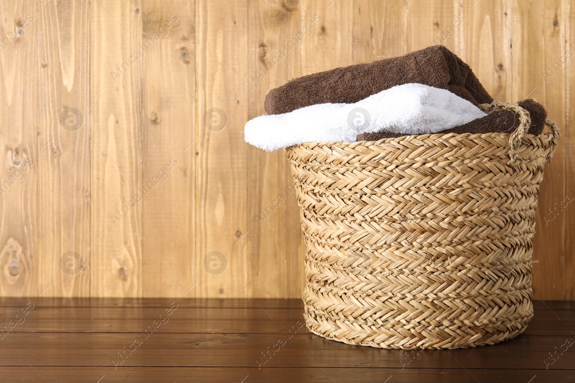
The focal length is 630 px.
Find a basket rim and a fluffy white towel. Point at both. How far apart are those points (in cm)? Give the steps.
Basket rim: pixel (414, 136), depth ≈ 83.8 cm
Fluffy white towel: pixel (364, 118), depth ≈ 86.5 cm
Offset across the image ≈ 6.9 cm
Depth offset = 86.5 - 83.8 = 2.7 cm
Distance = √(offset across the image² + depth offset²) = √(6.9² + 2.7²) = 7.4 cm
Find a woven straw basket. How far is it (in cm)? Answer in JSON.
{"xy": [420, 236], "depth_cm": 85.2}
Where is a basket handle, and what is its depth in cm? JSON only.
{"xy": [521, 128], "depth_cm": 83.9}
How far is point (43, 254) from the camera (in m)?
1.21
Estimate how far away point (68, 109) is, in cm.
120.7
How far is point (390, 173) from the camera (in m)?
0.85
